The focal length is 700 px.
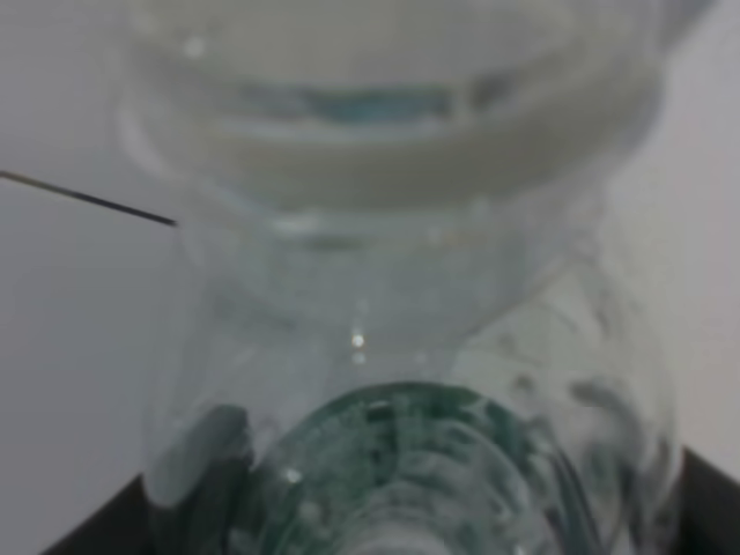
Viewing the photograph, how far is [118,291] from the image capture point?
1.091 feet

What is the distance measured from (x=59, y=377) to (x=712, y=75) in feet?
1.071

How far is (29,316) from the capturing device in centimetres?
33.6

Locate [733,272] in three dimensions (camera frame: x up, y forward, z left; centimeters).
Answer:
(0.0, 26.6, -13.7)

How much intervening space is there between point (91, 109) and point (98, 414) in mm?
146

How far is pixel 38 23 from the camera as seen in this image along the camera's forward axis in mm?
348

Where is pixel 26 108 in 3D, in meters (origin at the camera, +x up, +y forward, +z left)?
(0.081, 0.346, 0.167)

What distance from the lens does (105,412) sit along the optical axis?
13.00 inches

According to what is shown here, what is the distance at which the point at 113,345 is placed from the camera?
1.085 feet

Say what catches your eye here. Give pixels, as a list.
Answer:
- clear bottle (393,348)

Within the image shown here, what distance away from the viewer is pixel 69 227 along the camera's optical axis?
338 mm

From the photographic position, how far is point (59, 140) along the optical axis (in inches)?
13.55

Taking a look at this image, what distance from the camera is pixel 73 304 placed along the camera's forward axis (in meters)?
0.334
